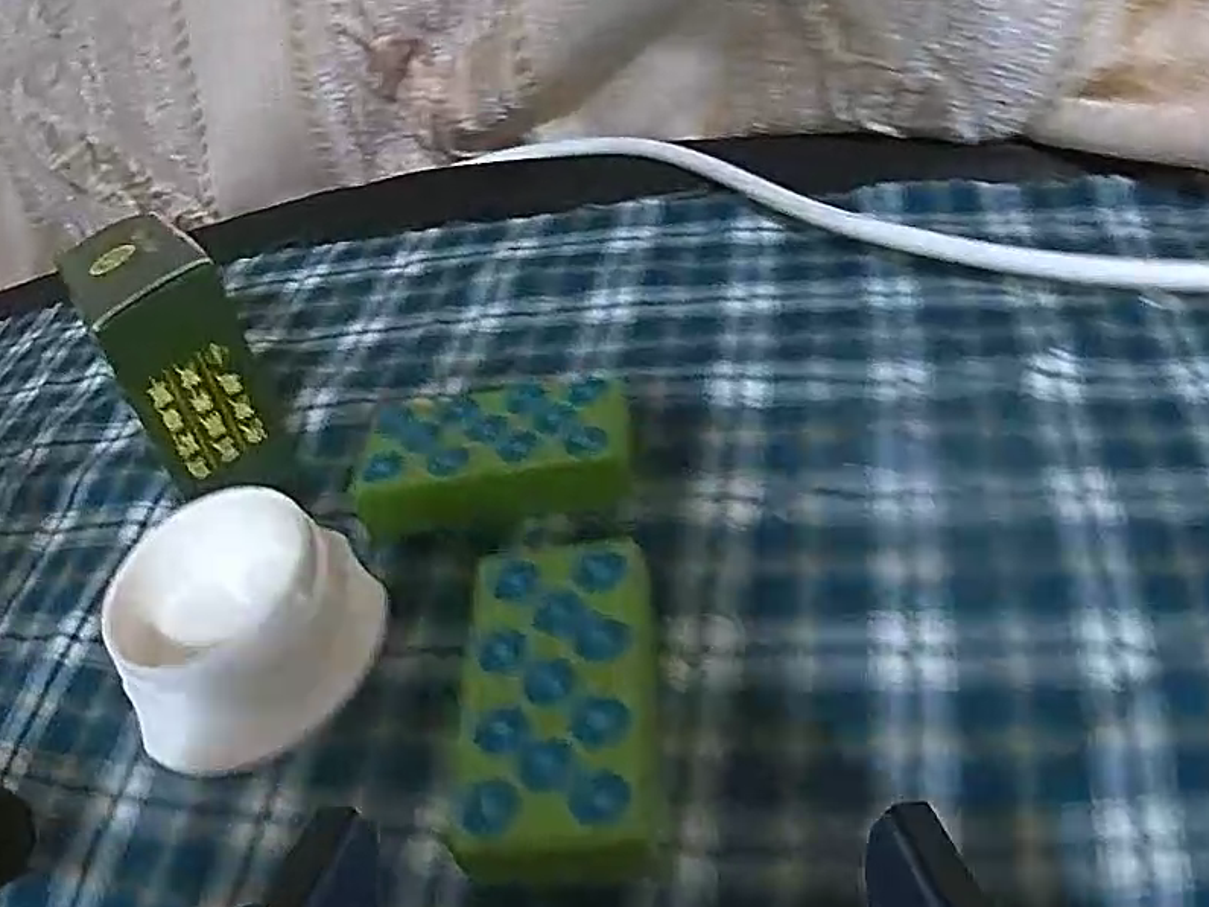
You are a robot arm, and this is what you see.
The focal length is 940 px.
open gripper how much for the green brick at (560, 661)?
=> 0.032 m
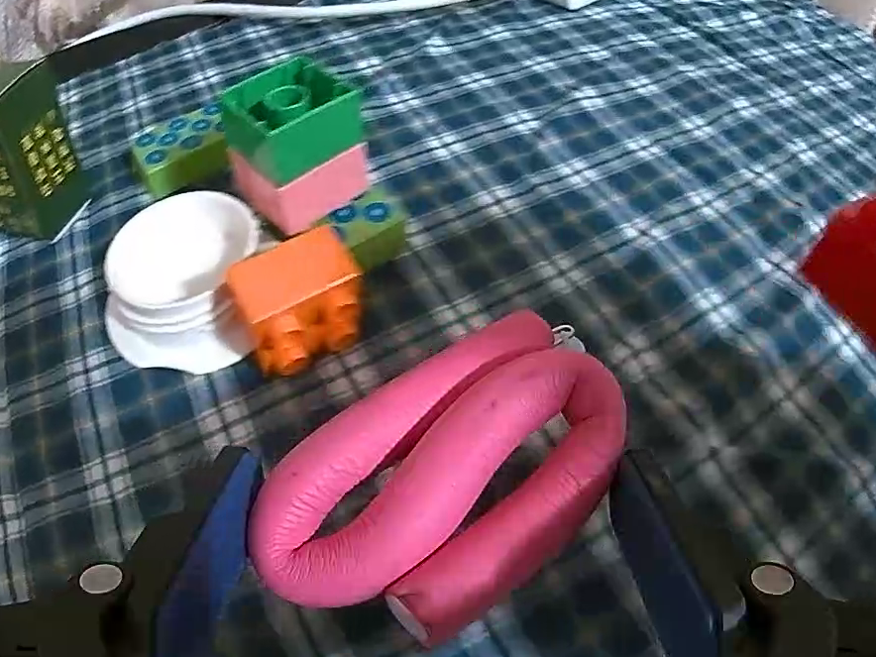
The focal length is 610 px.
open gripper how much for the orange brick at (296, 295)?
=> 0.032 m
